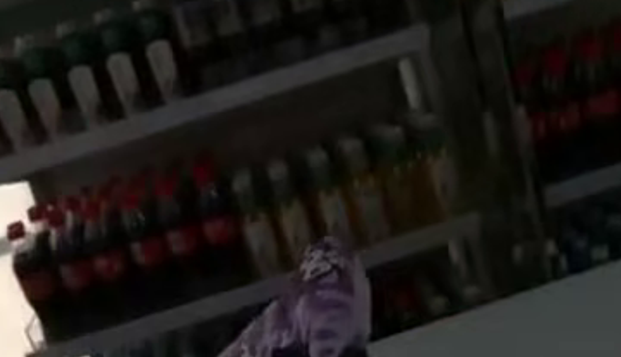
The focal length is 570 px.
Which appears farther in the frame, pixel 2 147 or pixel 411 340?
pixel 2 147

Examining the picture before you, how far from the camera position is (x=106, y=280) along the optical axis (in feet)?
3.42

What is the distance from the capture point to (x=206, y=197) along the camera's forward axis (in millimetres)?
1041

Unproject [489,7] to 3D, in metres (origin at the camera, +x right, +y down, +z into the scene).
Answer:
(0.281, -0.268, 0.934)

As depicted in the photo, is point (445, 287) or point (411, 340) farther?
point (445, 287)

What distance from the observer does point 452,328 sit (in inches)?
21.49

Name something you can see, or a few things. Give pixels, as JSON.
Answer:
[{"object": "purple cloth", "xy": [316, 307]}]

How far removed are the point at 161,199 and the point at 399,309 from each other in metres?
0.50

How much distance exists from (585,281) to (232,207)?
65.7 cm

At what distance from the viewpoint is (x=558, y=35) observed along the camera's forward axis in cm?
132.4

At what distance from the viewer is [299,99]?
4.541 ft

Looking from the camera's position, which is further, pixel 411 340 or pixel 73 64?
pixel 73 64

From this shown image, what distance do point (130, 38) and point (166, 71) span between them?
89 mm

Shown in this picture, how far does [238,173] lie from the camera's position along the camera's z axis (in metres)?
1.11

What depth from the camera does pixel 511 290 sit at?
3.423 feet

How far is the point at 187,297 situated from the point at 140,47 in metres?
0.47

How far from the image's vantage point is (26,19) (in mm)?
1313

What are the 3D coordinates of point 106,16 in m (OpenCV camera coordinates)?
(-0.369, -0.290, 1.027)
